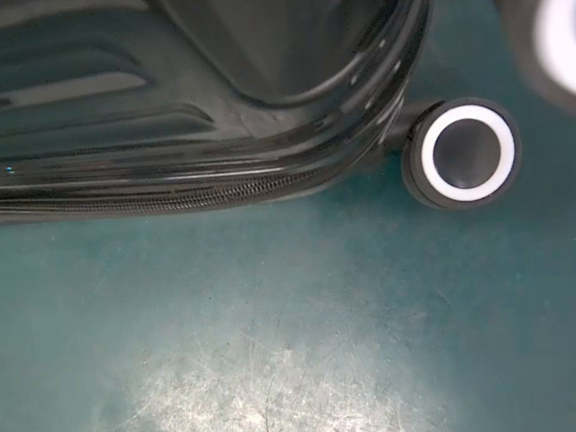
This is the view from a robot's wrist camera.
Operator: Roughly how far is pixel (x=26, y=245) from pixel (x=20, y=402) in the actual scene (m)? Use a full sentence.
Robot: Pixel (x=26, y=245) and pixel (x=20, y=402) are 0.113 m apart.
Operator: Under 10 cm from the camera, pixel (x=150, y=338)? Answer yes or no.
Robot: no
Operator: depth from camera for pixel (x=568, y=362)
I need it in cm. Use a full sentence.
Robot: The depth of pixel (x=568, y=362) is 24.9 cm.
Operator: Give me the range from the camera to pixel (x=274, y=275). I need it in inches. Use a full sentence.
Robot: Along the camera's viewing axis, pixel (x=274, y=275) is 10.8 in out.
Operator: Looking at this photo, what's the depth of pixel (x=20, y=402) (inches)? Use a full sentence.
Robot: The range from the camera to pixel (x=20, y=402) is 11.3 in.
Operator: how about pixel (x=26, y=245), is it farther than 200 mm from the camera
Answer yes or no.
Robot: yes
